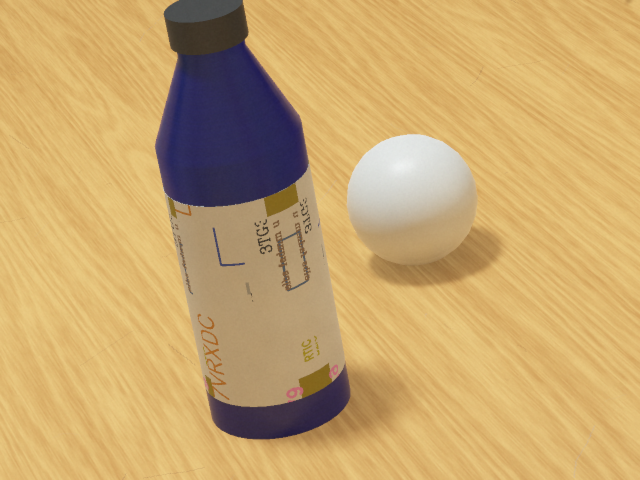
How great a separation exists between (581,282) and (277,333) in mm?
159

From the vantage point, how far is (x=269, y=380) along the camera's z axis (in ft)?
3.262

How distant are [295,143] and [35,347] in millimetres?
200

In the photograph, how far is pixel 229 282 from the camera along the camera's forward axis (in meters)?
0.977

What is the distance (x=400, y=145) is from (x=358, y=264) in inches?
2.48

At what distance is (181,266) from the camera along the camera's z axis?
3.259ft

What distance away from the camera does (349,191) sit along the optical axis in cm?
110.7

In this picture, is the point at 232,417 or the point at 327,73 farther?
the point at 327,73

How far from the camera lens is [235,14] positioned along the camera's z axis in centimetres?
94.9

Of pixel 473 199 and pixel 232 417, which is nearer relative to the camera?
pixel 232 417

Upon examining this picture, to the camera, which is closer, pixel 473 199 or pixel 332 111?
pixel 473 199

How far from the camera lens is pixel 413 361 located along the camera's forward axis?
3.424ft

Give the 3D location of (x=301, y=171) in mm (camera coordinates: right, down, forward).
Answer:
(-7, -26, 974)

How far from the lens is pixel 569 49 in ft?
4.304

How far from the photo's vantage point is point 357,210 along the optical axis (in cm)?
110.0

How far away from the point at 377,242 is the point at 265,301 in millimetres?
130

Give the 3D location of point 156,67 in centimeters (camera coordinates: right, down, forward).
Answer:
(-8.8, -9.3, 138.4)
